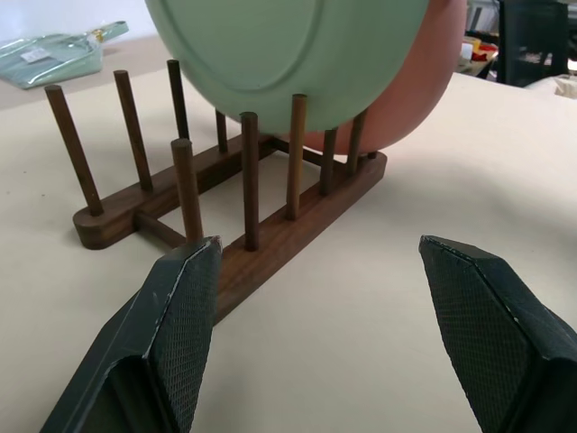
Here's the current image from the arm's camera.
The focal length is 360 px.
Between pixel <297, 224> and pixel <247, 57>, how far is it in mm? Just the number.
103
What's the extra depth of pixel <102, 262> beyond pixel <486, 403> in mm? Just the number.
141
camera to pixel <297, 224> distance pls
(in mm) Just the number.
225
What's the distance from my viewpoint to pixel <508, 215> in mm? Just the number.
262
